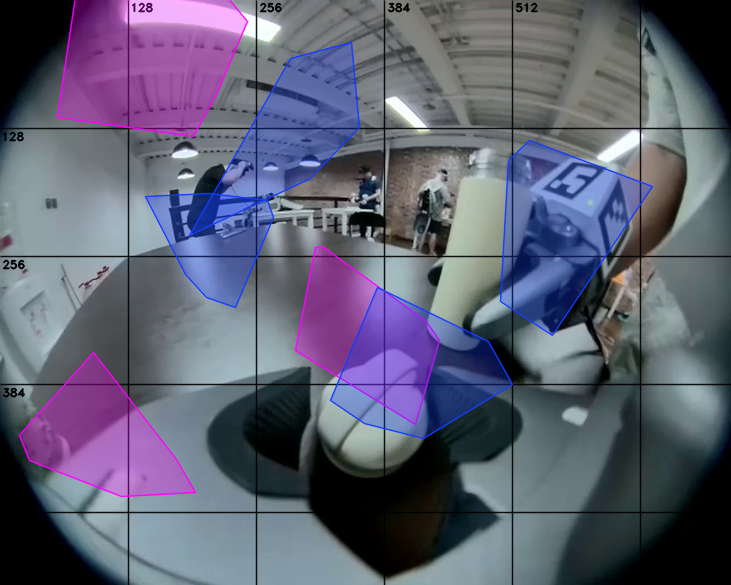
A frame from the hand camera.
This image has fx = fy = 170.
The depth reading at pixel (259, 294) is 8.8 inches.
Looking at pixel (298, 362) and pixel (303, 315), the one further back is pixel (303, 315).
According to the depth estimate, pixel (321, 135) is 142.3 inches from the camera.
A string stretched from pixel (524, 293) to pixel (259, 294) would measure 11.4 inches.
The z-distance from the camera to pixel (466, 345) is 5.9 inches.
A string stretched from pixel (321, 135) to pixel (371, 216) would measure 151.1 inches.
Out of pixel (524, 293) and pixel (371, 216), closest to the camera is pixel (524, 293).
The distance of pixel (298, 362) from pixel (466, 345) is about 6.1 inches.
